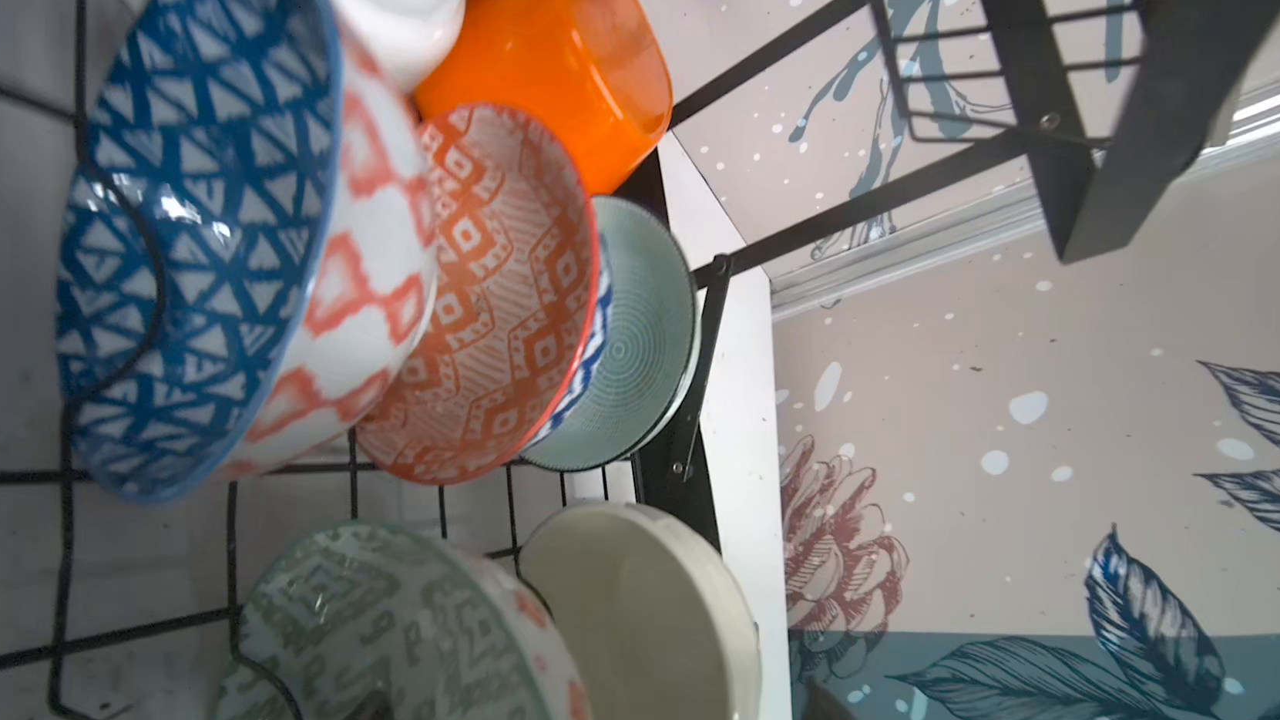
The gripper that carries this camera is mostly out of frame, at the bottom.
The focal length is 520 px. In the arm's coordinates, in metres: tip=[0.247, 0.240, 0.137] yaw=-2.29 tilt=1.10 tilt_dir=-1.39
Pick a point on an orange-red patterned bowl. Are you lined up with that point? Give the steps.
Orange-red patterned bowl: pixel (478, 388)
Where the gripper would land if lowered straight down: (288, 661)
Error right in the picture ≈ 0.044 m
Error up in the picture ≈ 0.096 m
Picture right, in the arm's axes = (cos(yaw), sin(yaw)) = (cos(-2.29), sin(-2.29)) = (-0.659, -0.752)
Picture up, in the arm's axes = (-sin(yaw), cos(yaw)) = (0.752, -0.659)
Move = error right × picture right + error up × picture up = 0.044 × (-0.659, -0.752) + 0.096 × (0.752, -0.659) = (0.043, -0.096) m
Target = tip + move = (0.247, 0.240) + (0.043, -0.096) = (0.290, 0.144) m
Length of the move = √(0.043² + (-0.096)²) = 0.105 m
Lined up (within 0.02 m)? 0.105 ≥ 0.02, so no
